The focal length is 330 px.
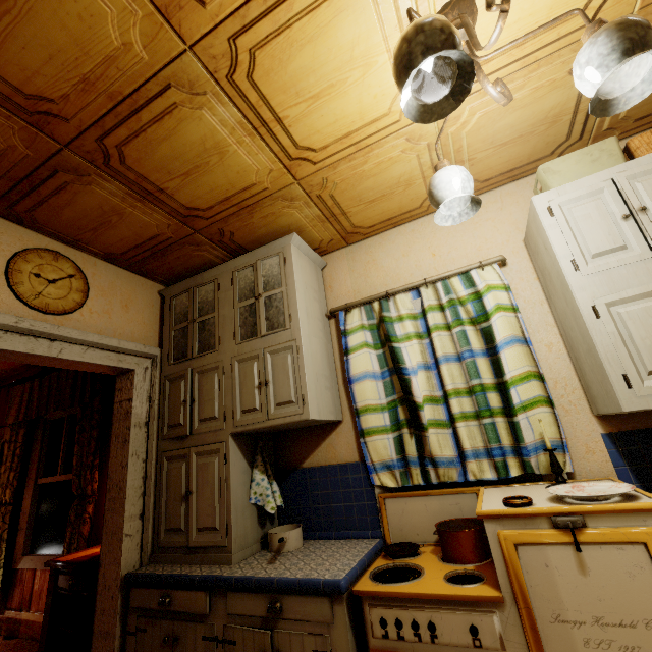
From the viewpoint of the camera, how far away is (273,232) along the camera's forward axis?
2.45 metres

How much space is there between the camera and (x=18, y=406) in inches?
158

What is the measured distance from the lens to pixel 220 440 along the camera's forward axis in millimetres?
2176

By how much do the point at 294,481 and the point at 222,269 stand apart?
1.70 meters

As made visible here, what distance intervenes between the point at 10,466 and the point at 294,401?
4.10m

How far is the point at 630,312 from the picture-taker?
55.2 inches

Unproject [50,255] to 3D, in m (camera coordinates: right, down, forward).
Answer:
(-1.82, -0.47, 2.15)

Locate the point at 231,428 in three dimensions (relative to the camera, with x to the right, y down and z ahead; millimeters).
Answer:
(-625, 679, 2162)

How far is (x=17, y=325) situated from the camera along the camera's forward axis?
1.87 m

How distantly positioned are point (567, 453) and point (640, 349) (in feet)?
2.20

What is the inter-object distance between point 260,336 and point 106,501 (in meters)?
1.56

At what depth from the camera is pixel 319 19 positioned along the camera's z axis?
4.15ft

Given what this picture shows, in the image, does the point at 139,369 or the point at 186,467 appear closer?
the point at 186,467

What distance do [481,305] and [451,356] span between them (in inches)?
14.5

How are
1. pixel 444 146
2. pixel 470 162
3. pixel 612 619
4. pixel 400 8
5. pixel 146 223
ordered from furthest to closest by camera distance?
pixel 146 223 → pixel 470 162 → pixel 444 146 → pixel 400 8 → pixel 612 619

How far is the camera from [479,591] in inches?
50.7

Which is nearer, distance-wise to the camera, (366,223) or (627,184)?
(627,184)

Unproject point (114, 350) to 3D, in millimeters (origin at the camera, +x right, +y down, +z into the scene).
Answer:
(-1540, 182, 2375)

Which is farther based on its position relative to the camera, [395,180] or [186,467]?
[186,467]

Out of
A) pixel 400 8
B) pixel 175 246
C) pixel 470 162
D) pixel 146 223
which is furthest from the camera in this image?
pixel 175 246

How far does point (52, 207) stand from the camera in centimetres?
195

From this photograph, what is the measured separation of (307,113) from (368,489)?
2.21 metres

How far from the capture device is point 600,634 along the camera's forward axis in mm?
1101
